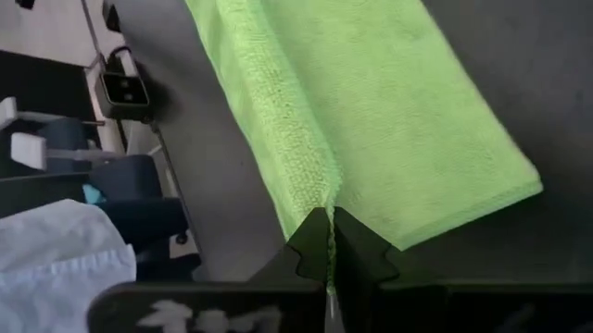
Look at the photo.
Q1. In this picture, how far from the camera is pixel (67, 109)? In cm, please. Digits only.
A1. 223.6

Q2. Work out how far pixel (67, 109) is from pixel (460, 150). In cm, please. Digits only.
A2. 279.6

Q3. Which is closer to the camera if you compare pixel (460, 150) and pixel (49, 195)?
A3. pixel (460, 150)

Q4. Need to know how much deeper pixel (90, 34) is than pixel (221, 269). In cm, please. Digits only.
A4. 212.3

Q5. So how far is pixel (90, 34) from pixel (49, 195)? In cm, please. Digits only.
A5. 183.8

